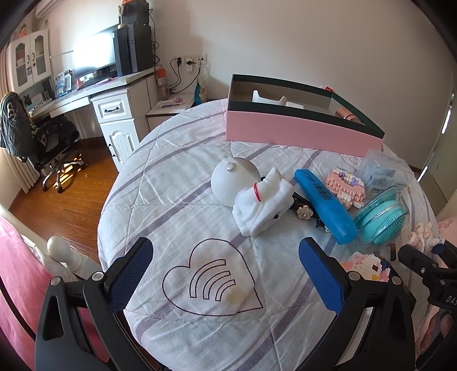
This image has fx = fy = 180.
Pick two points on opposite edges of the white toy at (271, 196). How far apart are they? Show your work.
Physical size ≈ 4.9 cm
Opposite edges: (236, 222), (290, 183)
Apparent size = √((290 − 236)² + (222 − 183)²) = 67 px
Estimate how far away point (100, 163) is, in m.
1.365
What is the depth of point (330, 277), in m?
0.064
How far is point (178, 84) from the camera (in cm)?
121.5
